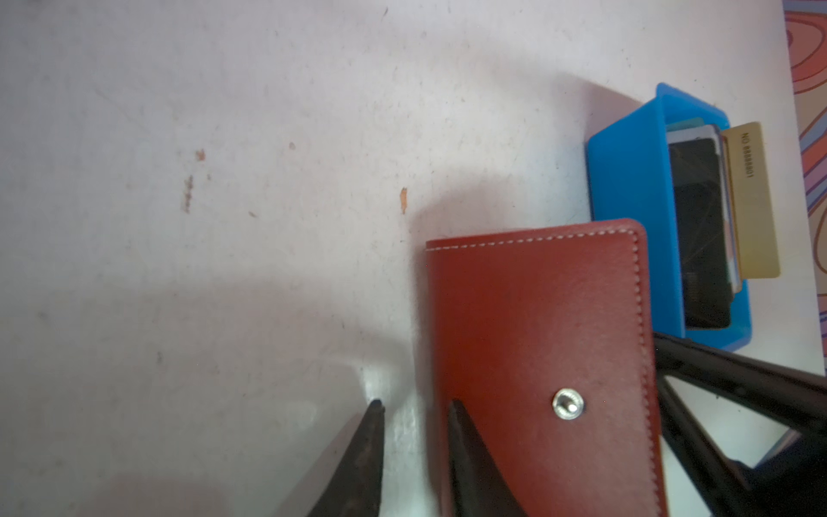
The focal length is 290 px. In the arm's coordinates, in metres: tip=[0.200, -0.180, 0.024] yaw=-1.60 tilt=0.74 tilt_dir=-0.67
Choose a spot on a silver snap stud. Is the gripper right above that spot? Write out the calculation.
Silver snap stud: at (569, 406)
Spot straight below the gripper: (394, 405)
Gap right in the image ≈ 0.041 m
Gap up in the image ≈ 0.005 m
Image right, in the arm's axes = (cos(yaw), sin(yaw)) = (cos(-1.60), sin(-1.60)) = (-0.029, -1.000)
Image up, in the arm's axes = (-sin(yaw), cos(yaw)) = (1.000, -0.029)
Move = gap right × image right + gap up × image up = 0.041 × (-0.029, -1.000) + 0.005 × (1.000, -0.029) = (0.004, -0.041) m
Goal = tip + move = (0.200, -0.180) + (0.004, -0.041) = (0.204, -0.221) m
Length of the move = √(0.004² + (-0.041)²) = 0.041 m
Lined up (within 0.02 m)? 0.041 ≥ 0.02, so no
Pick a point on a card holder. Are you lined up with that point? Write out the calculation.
Card holder: at (537, 334)
Spot straight below the gripper: (394, 405)
Gap right in the image ≈ 0.033 m
Gap up in the image ≈ 0.025 m
Image right, in the arm's axes = (cos(yaw), sin(yaw)) = (cos(-1.60), sin(-1.60)) = (-0.029, -1.000)
Image up, in the arm's axes = (-sin(yaw), cos(yaw)) = (1.000, -0.029)
Move = gap right × image right + gap up × image up = 0.033 × (-0.029, -1.000) + 0.025 × (1.000, -0.029) = (0.024, -0.034) m
Goal = tip + move = (0.200, -0.180) + (0.024, -0.034) = (0.224, -0.214) m
Length of the move = √(0.024² + (-0.034)²) = 0.042 m
Lined up (within 0.02 m)? 0.042 ≥ 0.02, so no
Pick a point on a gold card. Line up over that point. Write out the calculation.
Gold card: at (752, 201)
Spot straight below the gripper: (394, 405)
Gap right in the image ≈ 0.206 m
Gap up in the image ≈ 0.085 m
Image right, in the arm's axes = (cos(yaw), sin(yaw)) = (cos(-1.60), sin(-1.60)) = (-0.029, -1.000)
Image up, in the arm's axes = (-sin(yaw), cos(yaw)) = (1.000, -0.029)
Move = gap right × image right + gap up × image up = 0.206 × (-0.029, -1.000) + 0.085 × (1.000, -0.029) = (0.079, -0.208) m
Goal = tip + move = (0.200, -0.180) + (0.079, -0.208) = (0.279, -0.388) m
Length of the move = √(0.079² + (-0.208)²) = 0.222 m
Already lined up (within 0.02 m)? 0.222 ≥ 0.02, so no
